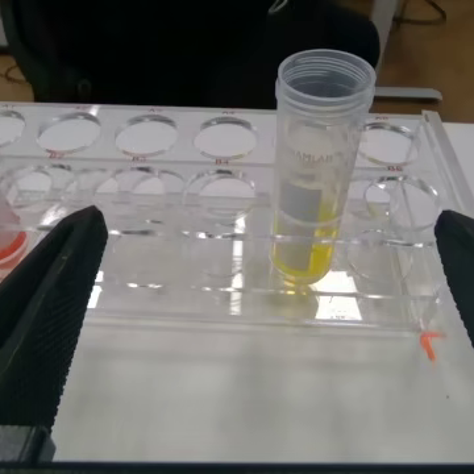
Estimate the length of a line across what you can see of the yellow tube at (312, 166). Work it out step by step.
Real span ≈ 2.9 cm
Edge pixels: (275, 161), (352, 172)
Span in the image = √((352 − 275)² + (172 − 161)²) = 78 px
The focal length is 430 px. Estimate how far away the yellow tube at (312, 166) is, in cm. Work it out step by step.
Distance from the camera = focal length × real span ÷ span in the image = 430 × 2.9 ÷ 78 = 16.0 cm
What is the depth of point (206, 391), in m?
0.195
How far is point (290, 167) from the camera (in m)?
0.159
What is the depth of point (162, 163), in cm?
19.6
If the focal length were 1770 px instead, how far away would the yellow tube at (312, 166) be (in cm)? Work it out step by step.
Distance from the camera = focal length × real span ÷ span in the image = 1770 × 2.9 ÷ 78 = 65.8 cm
